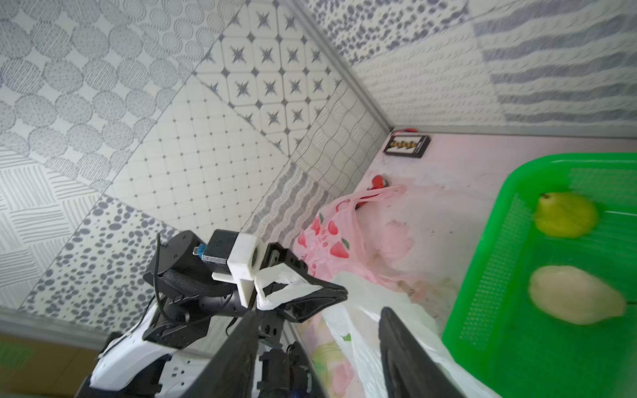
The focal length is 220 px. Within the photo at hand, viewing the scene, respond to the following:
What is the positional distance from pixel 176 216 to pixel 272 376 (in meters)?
0.452

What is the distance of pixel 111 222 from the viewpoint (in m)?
0.563

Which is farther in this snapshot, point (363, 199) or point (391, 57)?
point (363, 199)

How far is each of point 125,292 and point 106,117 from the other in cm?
43.4

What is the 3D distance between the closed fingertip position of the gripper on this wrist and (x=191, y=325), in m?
0.274

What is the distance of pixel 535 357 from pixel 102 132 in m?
0.912

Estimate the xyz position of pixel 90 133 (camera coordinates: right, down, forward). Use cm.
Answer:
(-51.2, -12.9, 50.6)

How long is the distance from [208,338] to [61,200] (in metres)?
0.554

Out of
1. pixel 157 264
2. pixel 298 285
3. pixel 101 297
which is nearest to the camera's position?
pixel 298 285

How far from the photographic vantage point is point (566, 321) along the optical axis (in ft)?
1.059

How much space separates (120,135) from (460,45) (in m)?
0.780

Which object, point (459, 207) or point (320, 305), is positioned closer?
point (320, 305)

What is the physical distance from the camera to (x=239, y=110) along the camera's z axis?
635mm

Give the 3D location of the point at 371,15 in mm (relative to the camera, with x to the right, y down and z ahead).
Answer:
(132, -395, 526)

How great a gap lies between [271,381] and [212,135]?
580 millimetres

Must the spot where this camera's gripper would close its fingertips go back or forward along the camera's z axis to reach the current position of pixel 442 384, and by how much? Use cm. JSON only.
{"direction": "back", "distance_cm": 3.6}

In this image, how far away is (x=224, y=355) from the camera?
2.70 inches

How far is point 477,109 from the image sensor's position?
0.560 meters

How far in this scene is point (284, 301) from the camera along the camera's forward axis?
9.09 inches

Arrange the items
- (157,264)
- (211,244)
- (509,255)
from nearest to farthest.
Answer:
(211,244), (157,264), (509,255)

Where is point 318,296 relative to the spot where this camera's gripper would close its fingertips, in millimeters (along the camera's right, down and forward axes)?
(3, 51, 142)

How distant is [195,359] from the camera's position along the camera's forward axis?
1.513ft

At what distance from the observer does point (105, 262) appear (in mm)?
578

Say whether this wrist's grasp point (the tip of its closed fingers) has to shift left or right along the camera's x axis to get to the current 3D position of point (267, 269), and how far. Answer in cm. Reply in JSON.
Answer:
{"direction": "left", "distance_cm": 5.3}

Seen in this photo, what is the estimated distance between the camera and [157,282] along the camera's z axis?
263 mm

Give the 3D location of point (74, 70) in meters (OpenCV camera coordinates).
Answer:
(-0.512, -0.246, 0.473)

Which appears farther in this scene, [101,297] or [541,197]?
[101,297]
